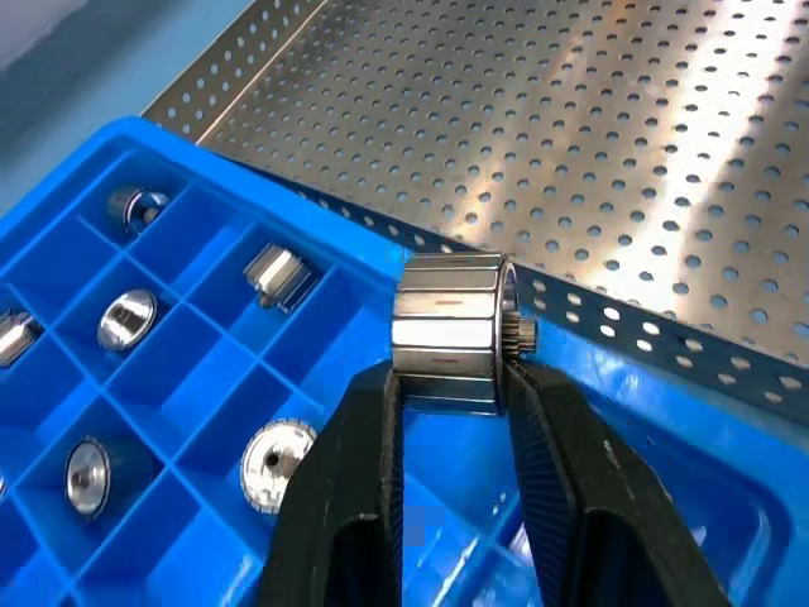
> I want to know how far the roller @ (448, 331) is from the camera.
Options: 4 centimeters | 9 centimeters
9 centimeters
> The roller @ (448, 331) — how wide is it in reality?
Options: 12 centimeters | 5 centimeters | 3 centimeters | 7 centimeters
3 centimeters
